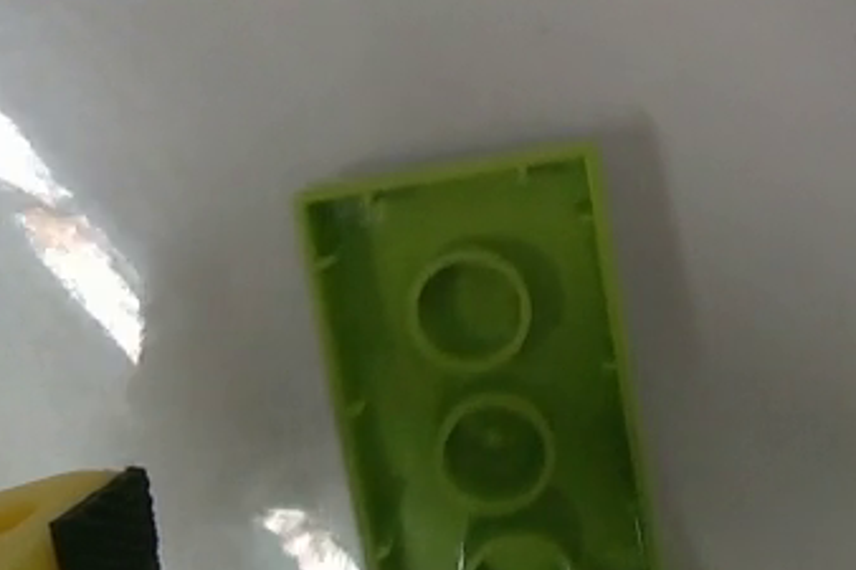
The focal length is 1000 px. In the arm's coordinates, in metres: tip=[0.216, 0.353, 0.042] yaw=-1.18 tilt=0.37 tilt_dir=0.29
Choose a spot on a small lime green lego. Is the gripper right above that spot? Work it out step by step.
Small lime green lego: pixel (464, 279)
Spot straight below the gripper: (514, 455)
Offset right in the picture ~ -0.006 m
Offset up in the picture ~ 0.020 m
Picture right, in the arm's axes = (cos(yaw), sin(yaw)) = (cos(-1.18), sin(-1.18)) = (0.381, -0.925)
Picture up, in the arm's axes = (-sin(yaw), cos(yaw)) = (0.925, 0.381)
Move = offset right * picture right + offset up * picture up = -0.006 * (0.381, -0.925) + 0.020 * (0.925, 0.381) = (0.016, 0.013) m
New position = tip + move = (0.216, 0.353) + (0.016, 0.013) = (0.232, 0.366) m
Length of the move = sqrt(0.016**2 + 0.013**2) = 0.021 m
Lined up (within 0.02 m)? 0.021 >= 0.02, so no
